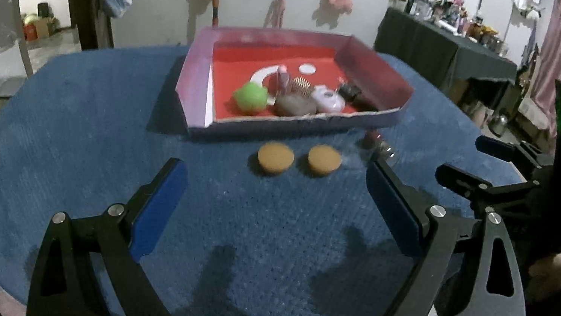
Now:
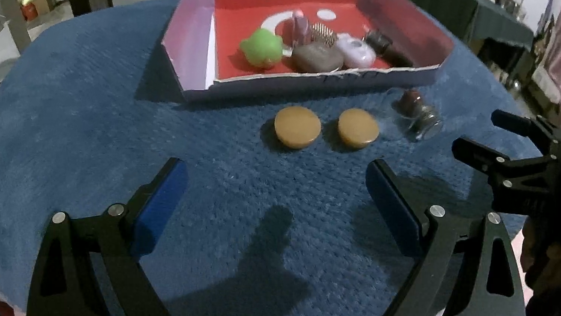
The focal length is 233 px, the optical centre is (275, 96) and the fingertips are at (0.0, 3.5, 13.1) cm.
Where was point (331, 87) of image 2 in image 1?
[304, 129]
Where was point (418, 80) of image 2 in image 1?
[381, 122]
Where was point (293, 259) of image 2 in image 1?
[270, 254]
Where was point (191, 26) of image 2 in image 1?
[194, 74]
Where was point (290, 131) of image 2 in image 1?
[270, 161]
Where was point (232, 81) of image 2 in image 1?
[226, 122]
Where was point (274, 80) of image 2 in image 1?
[259, 122]
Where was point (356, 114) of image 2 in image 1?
[322, 149]
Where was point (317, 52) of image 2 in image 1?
[295, 101]
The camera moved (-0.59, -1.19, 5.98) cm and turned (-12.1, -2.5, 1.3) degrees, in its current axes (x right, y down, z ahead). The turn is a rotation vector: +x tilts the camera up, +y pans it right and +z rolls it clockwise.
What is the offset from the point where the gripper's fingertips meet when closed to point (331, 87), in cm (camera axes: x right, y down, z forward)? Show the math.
Same point in image 1: (304, 129)
Lens distortion: small
Corrected for the turn = (304, 129) rotated by (12.1, 2.5, -1.3) degrees = (314, 79)
Shift in x = 314 − 331 = -17 px
Pixels from centre = 314 − 275 = 39 px
Depth = (focal length × move right − pixels from centre × move ahead) ÷ shift = (233 × (-0.59) − 39 × 5.98) ÷ (-17) = (-137.47 − 233.22) ÷ (-17) = -370.69 ÷ (-17) = 21.8 cm
Right of the camera = (x − centre x) × depth ÷ focal length = (331 − 275) × 21.8 ÷ 233 = 5.2 cm
Down from the camera = (y − centre y) × depth ÷ focal length = (87 − 96) × 21.8 ÷ 233 = -0.8 cm
From the fingertips = (right, down, depth) − fingertips = (5.2, -0.8, 21.8) − (0.0, 3.5, 13.1) = (5.2, -4.3, 8.7) cm
Between the fingers? no
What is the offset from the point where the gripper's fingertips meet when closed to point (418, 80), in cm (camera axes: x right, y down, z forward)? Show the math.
Same point in image 1: (381, 122)
Lens distortion: too large to triangulate
Depth ≈ 24.3 cm
Right of the camera ≈ 17.3 cm
Down from the camera ≈ -1.9 cm
From the fingertips = (right, down, depth) − fingertips = (17.3, -1.9, 24.3) − (0.0, 3.5, 13.1) = (17.3, -5.4, 11.2) cm
Between the fingers? no
